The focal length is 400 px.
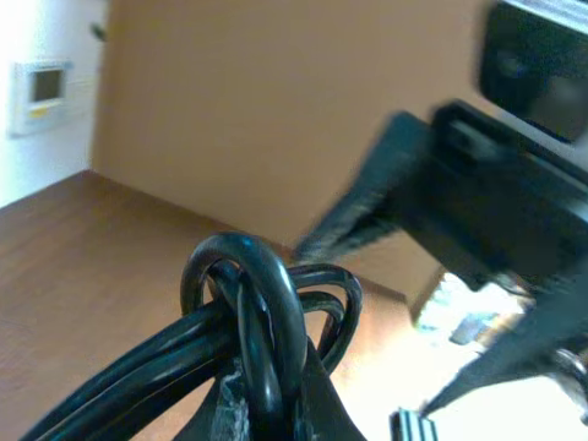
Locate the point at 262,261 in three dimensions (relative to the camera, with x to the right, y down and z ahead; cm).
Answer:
(-0.7, 0.9, 8.4)

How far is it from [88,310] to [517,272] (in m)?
0.568

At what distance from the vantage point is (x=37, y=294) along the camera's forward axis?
1.825ft

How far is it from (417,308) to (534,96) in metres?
0.832

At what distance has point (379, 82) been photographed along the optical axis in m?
0.752

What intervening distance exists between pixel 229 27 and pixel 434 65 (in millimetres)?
391

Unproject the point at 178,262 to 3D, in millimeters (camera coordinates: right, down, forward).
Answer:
(-216, 78, 733)

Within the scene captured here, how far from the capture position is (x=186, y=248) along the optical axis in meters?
0.786

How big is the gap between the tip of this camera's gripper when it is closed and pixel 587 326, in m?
0.098

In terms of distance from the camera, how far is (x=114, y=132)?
35.08 inches

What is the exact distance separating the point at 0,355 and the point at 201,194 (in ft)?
1.692

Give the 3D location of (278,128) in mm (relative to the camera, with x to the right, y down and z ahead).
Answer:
(-32, -190, 818)

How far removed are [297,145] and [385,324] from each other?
0.402 metres

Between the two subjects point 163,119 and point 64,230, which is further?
point 163,119

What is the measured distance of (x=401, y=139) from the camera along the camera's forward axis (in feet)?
0.567

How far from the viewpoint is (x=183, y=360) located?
0.263 feet

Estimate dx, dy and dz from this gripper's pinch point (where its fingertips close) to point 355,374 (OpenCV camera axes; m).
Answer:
(0.103, 0.214, 0.547)

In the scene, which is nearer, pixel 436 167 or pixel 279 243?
pixel 436 167

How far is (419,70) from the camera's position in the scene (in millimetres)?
731

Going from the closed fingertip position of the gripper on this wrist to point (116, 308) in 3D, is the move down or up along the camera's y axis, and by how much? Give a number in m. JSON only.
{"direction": "down", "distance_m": 0.098}

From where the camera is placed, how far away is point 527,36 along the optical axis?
0.118 meters

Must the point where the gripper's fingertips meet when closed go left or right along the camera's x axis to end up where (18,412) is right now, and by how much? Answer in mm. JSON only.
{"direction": "left", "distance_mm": 293}

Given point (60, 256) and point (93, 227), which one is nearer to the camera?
point (60, 256)

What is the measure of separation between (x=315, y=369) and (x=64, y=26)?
0.830 m

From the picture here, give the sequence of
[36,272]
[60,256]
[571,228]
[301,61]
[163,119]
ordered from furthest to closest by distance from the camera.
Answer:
1. [163,119]
2. [301,61]
3. [60,256]
4. [36,272]
5. [571,228]

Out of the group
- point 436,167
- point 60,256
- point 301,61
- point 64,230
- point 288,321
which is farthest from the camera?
point 301,61

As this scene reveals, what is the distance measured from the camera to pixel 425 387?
0.674 meters
